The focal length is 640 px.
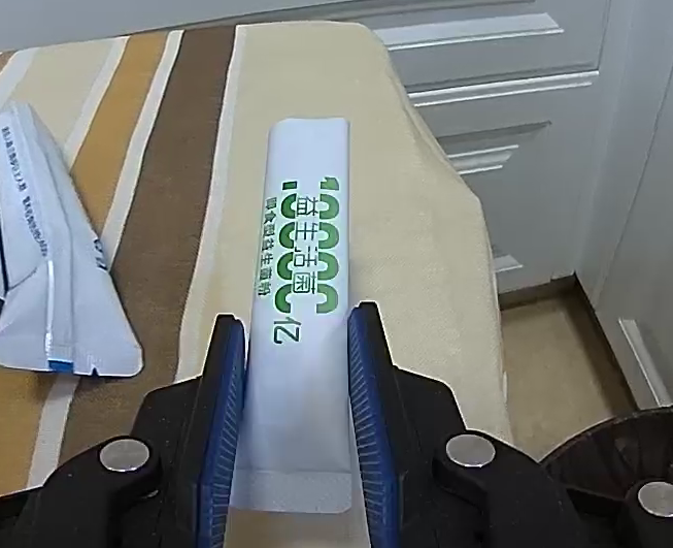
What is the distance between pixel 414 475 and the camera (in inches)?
3.17

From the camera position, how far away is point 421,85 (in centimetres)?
54.4

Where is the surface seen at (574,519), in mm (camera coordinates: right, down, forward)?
(29, 30, 69)

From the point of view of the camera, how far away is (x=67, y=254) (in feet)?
0.571

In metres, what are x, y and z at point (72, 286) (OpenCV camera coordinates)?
(-0.075, 0.005, 0.170)

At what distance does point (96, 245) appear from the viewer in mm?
184

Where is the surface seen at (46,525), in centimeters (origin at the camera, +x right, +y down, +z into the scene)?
(-3.2, 3.0, 6.4)

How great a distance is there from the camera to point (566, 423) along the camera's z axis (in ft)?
2.513

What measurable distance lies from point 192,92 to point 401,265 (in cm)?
13.9

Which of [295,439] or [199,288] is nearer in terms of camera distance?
[295,439]

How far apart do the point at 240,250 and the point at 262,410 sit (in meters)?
0.095

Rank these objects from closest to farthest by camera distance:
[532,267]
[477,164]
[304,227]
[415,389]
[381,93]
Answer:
[415,389]
[304,227]
[381,93]
[477,164]
[532,267]

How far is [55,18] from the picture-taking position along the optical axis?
0.426m

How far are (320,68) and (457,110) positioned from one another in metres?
0.317

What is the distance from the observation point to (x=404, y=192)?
0.222 meters

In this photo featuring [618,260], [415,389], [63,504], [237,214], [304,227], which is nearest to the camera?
[63,504]

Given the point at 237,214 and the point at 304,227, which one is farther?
the point at 237,214

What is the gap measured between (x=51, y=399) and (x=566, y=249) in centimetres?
69.4

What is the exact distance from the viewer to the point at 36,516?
66 millimetres

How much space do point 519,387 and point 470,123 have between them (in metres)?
0.386

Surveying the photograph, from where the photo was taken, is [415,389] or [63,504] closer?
[63,504]

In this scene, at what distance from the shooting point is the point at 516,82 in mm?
555

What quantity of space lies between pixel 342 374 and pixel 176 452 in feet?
0.146
